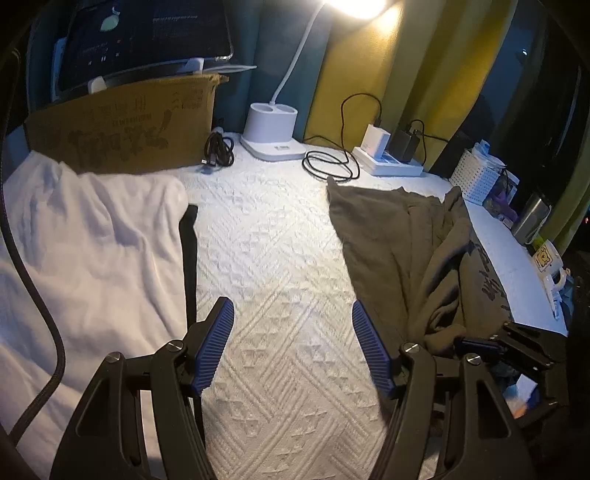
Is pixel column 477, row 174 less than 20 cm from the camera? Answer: No.
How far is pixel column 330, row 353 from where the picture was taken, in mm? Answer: 160 mm.
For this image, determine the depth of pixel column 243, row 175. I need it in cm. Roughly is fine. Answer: 29 cm.
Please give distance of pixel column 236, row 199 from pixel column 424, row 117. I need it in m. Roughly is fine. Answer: 0.46 m.
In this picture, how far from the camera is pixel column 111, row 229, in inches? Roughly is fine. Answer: 6 in.
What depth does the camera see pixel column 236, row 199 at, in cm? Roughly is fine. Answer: 26 cm.
